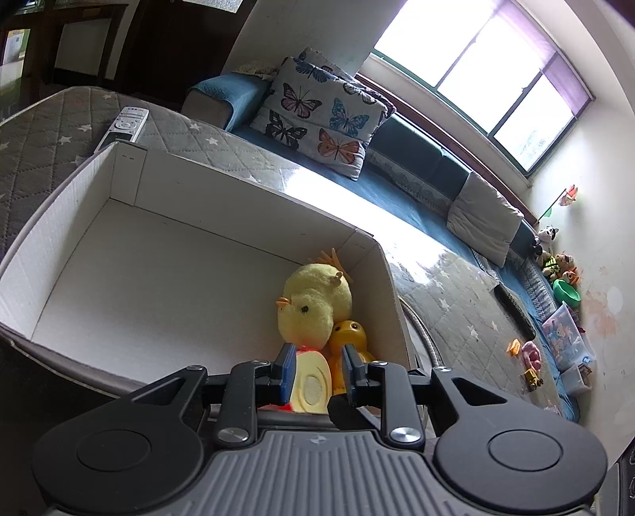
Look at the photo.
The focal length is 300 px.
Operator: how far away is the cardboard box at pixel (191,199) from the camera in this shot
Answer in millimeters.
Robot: I'd say 245 mm.
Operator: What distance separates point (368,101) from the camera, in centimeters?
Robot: Roughly 130.9 cm from the viewpoint.
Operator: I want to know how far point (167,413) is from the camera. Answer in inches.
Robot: Close to 2.5 in.
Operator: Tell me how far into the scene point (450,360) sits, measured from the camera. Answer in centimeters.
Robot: The depth is 35.3 cm.
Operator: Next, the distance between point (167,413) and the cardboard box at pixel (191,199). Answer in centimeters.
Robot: About 22.5 cm.
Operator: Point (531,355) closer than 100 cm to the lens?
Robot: yes
